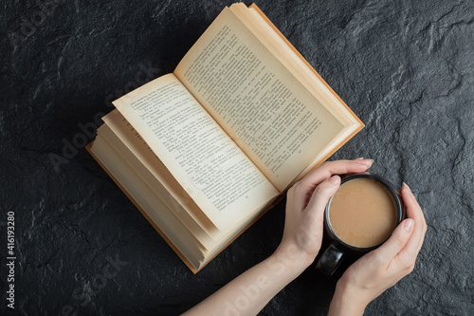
- How long is the coffee cup in reality? Answer in inches. Return JSON.
- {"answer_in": 4.9}
- Could you tell me how long the book page located at (x=258, y=101) is in the real world? Answer in inches. Return JSON.
- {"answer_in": 7.6}
- Does the coffee cup have a width larger than 6.1 inches? Return JSON.
- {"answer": false}
- how far away is the coffee cup from the camera in this shot
Answer in inches. Return JSON.
- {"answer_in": 34.5}
- Longest side of the black mug — how long? Answer in inches. Return JSON.
- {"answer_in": 4.9}
